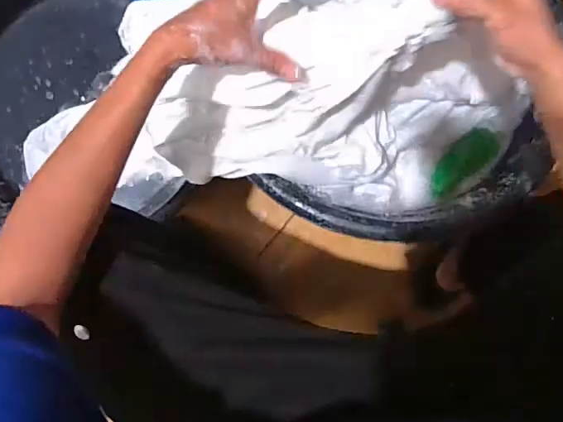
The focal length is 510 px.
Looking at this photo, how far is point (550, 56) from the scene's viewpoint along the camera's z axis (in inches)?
12.57

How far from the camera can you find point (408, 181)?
2.256 feet

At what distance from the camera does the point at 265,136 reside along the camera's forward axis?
1.881 feet

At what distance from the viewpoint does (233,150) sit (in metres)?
0.579

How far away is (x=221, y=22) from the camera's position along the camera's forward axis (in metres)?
0.373

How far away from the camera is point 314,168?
61.4 centimetres

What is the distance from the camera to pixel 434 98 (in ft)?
2.019

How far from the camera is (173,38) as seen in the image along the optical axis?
35.8 cm
